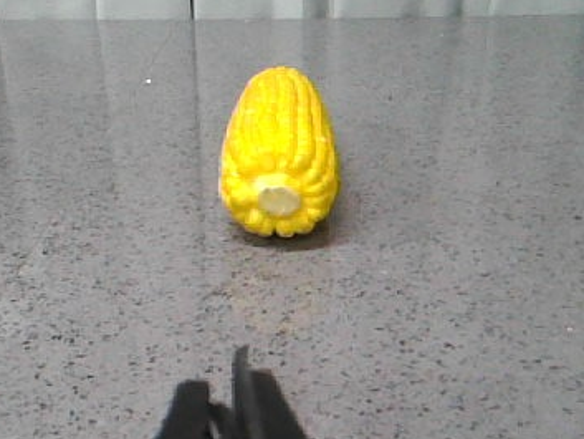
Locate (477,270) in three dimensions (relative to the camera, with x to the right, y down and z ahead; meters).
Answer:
(0.073, 0.020, 0.333)

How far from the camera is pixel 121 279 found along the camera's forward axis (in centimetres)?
32.3

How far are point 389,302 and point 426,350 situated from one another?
3.2 centimetres

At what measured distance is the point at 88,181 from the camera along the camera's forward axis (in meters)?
0.41

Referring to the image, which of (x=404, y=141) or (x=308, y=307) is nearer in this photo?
(x=308, y=307)

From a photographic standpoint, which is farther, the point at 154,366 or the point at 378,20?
the point at 378,20

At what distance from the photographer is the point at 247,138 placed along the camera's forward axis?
34.9 centimetres

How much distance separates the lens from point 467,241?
356 millimetres

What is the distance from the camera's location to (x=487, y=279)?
1.072ft

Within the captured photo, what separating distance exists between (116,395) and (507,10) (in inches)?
23.87

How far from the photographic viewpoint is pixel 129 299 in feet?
1.02

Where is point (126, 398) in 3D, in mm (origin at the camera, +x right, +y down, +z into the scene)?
(-52, 57, 255)

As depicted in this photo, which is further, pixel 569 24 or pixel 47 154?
pixel 569 24

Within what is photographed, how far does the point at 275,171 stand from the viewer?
333 millimetres

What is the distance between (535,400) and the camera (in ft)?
0.85

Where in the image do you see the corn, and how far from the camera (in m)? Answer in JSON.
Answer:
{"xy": [278, 149], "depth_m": 0.334}

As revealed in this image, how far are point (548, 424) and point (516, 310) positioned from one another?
0.06 metres

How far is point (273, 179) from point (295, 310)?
5.8 centimetres
